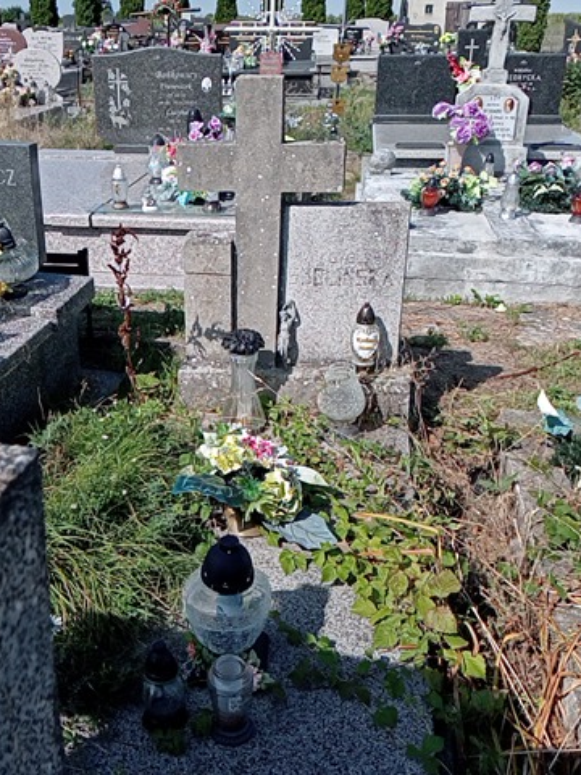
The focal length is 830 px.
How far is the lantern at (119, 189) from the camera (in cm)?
509.1
